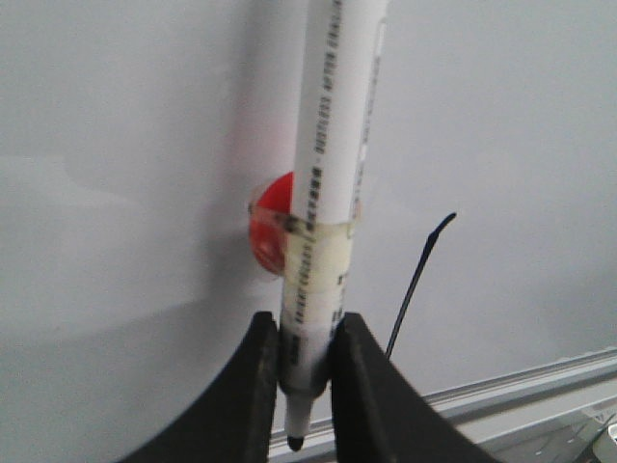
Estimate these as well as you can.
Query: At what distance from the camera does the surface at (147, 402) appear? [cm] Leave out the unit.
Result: 16.0
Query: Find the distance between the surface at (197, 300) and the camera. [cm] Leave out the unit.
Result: 14.4
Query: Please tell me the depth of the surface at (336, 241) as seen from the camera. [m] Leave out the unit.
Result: 0.092
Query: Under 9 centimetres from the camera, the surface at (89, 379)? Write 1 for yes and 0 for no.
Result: 0
